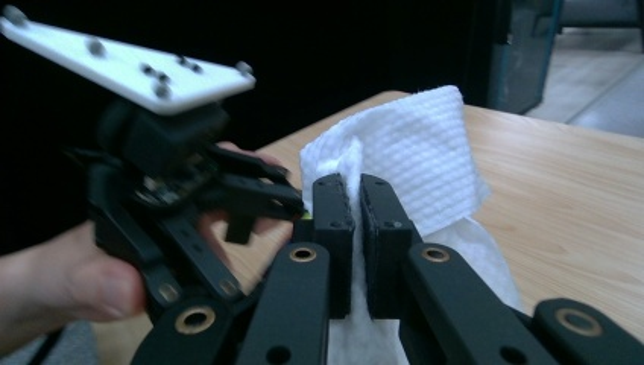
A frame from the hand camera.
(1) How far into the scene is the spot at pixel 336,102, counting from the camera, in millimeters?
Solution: 1420 mm
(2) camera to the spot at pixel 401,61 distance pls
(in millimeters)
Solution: 1482 mm
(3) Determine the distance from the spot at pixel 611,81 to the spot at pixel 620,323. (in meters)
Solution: 2.549 m
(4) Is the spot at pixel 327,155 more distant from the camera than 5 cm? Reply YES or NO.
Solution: YES
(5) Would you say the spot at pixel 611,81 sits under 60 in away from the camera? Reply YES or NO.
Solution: NO
